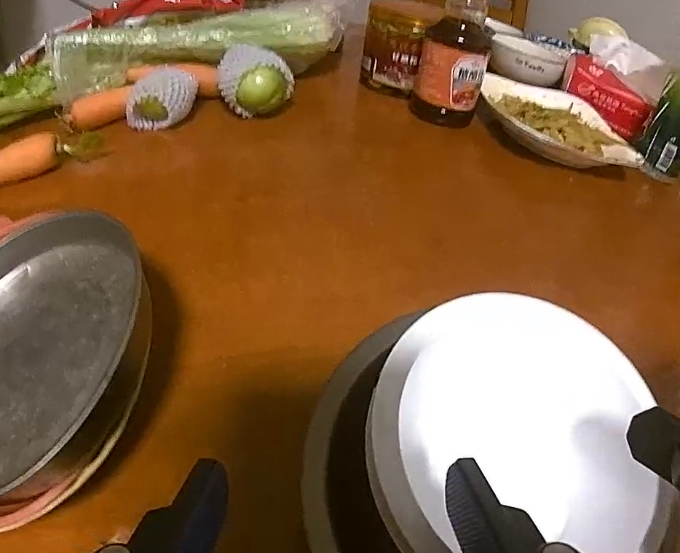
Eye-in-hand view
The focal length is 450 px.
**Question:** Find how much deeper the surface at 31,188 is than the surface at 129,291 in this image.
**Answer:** approximately 12.1cm

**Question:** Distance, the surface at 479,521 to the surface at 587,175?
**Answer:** approximately 39.9cm

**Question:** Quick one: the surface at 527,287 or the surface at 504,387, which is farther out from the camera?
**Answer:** the surface at 527,287

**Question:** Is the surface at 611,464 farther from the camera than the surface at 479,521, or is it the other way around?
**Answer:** the surface at 611,464

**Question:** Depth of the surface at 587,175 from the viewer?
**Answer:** approximately 38.3cm

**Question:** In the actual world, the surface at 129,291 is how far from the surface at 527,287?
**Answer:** approximately 21.7cm

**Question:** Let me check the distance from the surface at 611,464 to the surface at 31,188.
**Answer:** approximately 39.5cm

